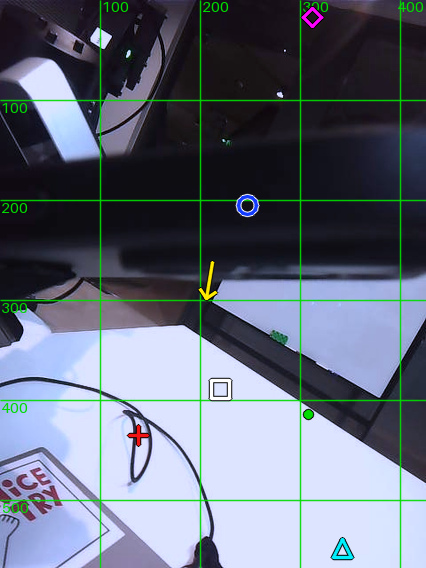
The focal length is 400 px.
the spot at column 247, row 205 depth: 5.6 centimetres
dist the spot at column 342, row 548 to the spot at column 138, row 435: 23.3 centimetres
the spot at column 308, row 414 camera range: 71.7 centimetres
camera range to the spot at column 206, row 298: 297.5 centimetres
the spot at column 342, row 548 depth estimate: 40.3 centimetres
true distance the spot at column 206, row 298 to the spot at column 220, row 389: 234.0 centimetres
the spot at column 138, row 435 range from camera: 42.2 centimetres
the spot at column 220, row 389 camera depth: 63.7 centimetres
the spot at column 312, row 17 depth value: 304.9 centimetres
